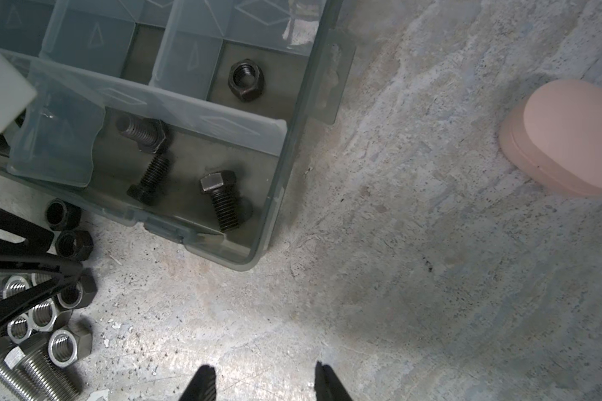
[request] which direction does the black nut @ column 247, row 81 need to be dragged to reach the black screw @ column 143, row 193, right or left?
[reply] left
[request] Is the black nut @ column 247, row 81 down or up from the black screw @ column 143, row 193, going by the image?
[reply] up
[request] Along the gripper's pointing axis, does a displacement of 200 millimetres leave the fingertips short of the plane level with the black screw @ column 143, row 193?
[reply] no
